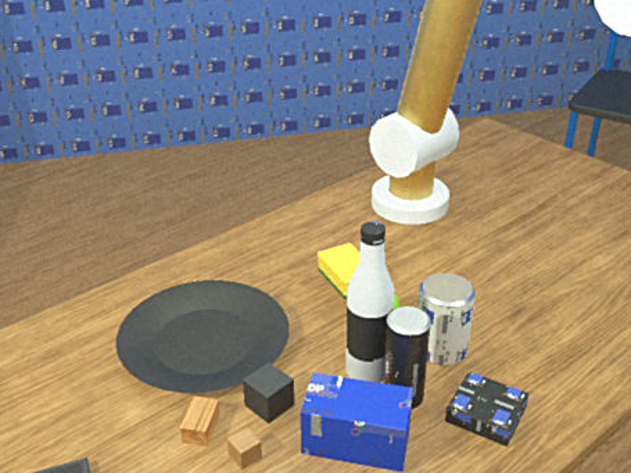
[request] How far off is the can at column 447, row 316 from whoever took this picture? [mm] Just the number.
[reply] 1013
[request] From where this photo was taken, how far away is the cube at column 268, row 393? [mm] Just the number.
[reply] 955
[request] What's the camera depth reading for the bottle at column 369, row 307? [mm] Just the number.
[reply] 962
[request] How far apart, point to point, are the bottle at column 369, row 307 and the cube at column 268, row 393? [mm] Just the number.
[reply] 166
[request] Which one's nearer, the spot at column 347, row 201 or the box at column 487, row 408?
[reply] box at column 487, row 408
